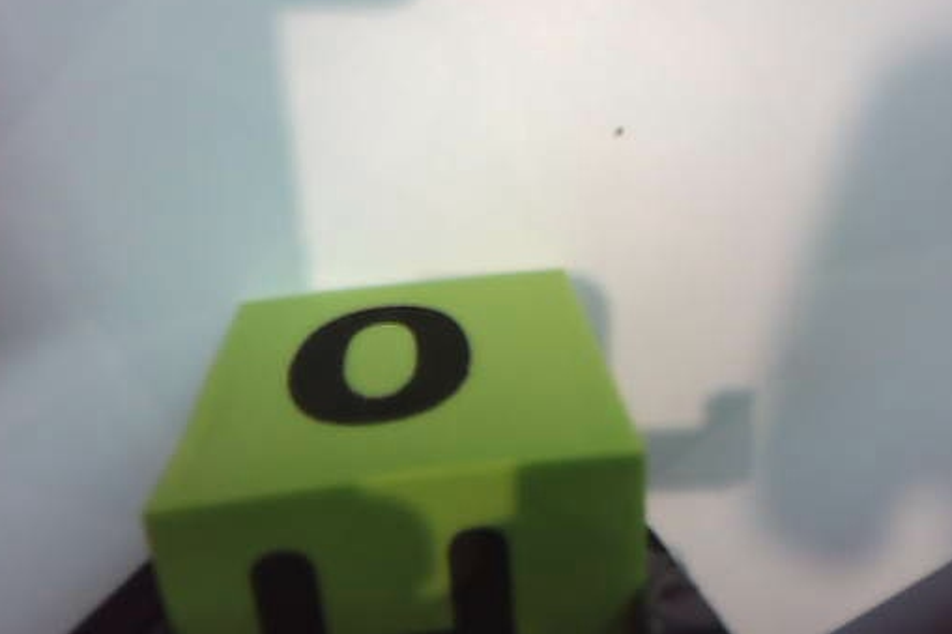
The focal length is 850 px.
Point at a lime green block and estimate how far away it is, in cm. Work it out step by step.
Location: (380, 421)
Opposite edges: (169, 467), (642, 467)
Size in the image = 642 − 169 = 473 px
Real size ≈ 4.9 cm
Distance from the camera = focal length × real size / size in the image = 850 × 4.9 / 473 = 8.8 cm
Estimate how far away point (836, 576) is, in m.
0.159
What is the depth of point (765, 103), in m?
0.130
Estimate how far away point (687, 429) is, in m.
0.146
